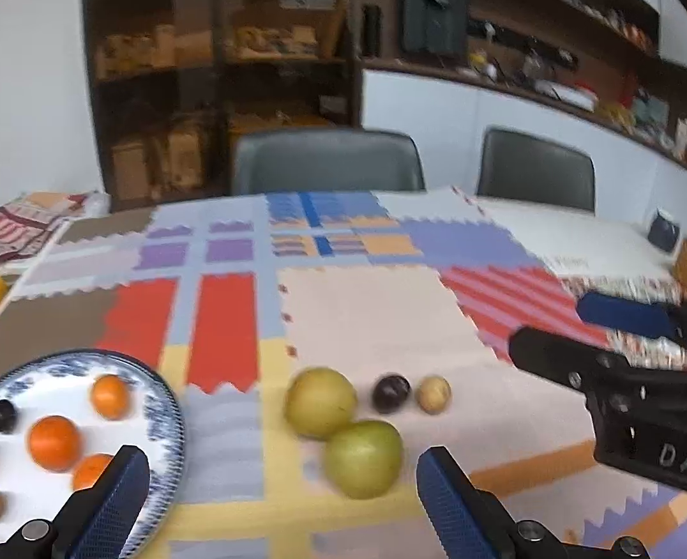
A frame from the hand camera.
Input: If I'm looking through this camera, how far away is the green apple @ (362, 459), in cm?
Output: 20.1 centimeters
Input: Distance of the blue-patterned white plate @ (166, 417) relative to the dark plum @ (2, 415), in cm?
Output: 14.2 centimeters
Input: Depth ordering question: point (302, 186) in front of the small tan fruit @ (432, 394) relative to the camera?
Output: no
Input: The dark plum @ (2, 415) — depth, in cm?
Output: 20.1 centimeters
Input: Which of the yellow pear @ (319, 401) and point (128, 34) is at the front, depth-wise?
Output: the yellow pear @ (319, 401)
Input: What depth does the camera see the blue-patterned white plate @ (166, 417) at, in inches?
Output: 9.4 inches
